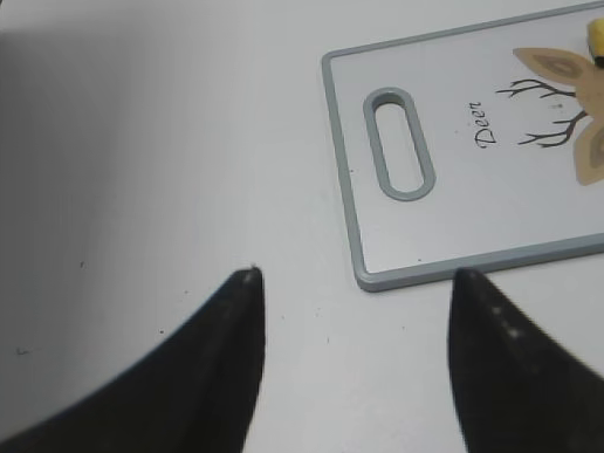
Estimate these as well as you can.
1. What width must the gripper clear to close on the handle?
~4.0cm.
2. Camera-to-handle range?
~45.8cm.
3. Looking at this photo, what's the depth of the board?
~40.2cm.
